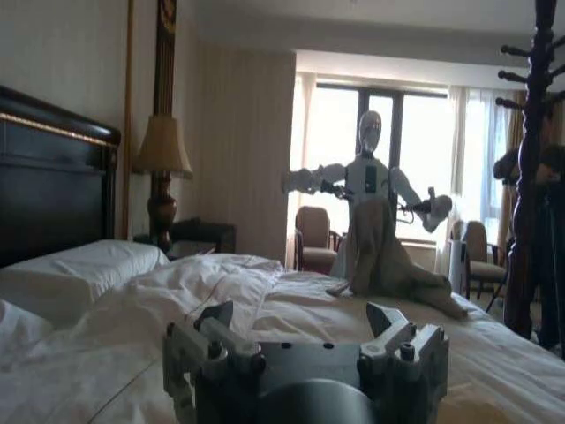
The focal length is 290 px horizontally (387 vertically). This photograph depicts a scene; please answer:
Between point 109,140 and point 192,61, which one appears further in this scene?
point 192,61

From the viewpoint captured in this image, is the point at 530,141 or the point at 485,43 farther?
the point at 485,43

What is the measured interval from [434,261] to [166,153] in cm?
418.4

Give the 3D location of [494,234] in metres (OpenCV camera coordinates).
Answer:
(3.201, 0.230, 4.398)

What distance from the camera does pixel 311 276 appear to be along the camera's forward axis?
1.70m

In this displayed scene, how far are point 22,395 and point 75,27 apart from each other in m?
1.57

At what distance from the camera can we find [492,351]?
3.058 ft

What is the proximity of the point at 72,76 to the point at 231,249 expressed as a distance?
2086 mm

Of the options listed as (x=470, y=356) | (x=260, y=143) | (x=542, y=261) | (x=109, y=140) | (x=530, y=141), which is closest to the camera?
(x=470, y=356)

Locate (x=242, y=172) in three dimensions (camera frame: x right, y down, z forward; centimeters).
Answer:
(-56.5, -39.8, 362.2)

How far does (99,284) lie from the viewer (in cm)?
106.7

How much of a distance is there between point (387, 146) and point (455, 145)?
40.39 inches

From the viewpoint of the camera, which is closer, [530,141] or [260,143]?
[530,141]

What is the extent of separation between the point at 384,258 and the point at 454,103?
13.235 ft

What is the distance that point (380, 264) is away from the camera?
150.0 centimetres

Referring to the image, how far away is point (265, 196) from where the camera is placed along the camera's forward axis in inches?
142.58

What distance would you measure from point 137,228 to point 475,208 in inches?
184.62

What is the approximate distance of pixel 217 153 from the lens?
3609 millimetres

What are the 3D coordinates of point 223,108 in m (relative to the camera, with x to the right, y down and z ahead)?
(-0.801, -1.009, 3.621)

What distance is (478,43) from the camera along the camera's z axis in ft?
11.19

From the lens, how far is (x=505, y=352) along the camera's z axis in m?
0.93

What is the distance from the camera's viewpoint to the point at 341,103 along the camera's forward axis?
476.5 cm

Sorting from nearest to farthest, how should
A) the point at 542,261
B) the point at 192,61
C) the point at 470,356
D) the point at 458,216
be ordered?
the point at 470,356 → the point at 542,261 → the point at 192,61 → the point at 458,216
